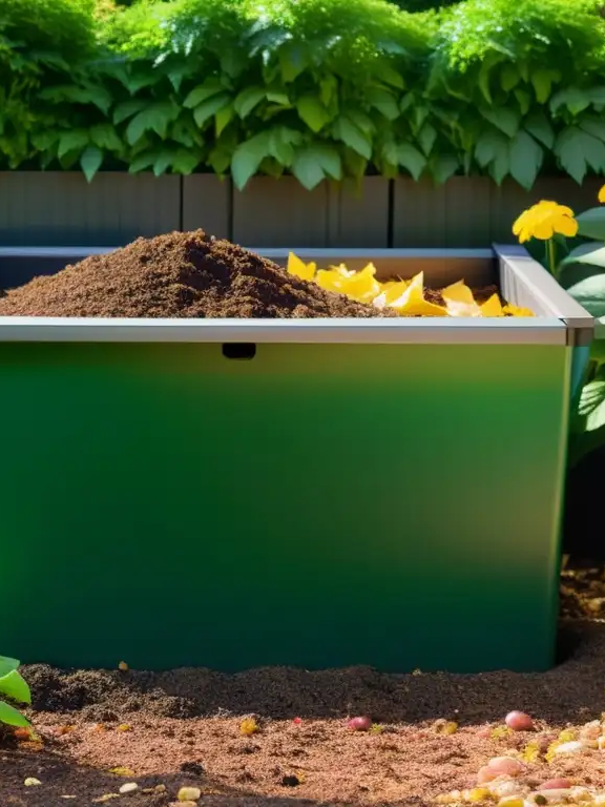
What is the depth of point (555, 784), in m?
2.31
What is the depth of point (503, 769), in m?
2.42
